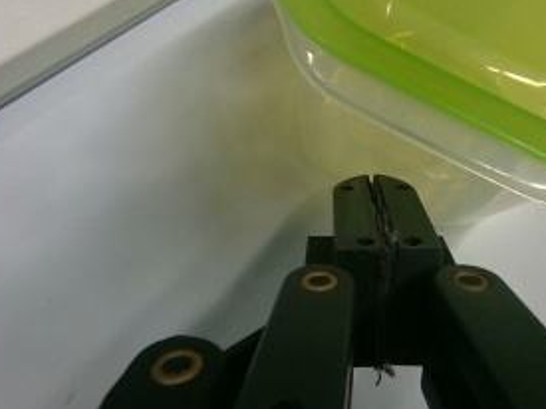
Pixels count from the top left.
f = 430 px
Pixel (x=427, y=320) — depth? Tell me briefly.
Close to 2.9 in.
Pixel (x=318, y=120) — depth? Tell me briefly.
Close to 4.7 in.
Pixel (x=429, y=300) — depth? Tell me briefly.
Close to 2.8 in.
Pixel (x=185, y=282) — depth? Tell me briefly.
Close to 4.3 in.
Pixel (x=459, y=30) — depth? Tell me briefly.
Close to 6.0 in.
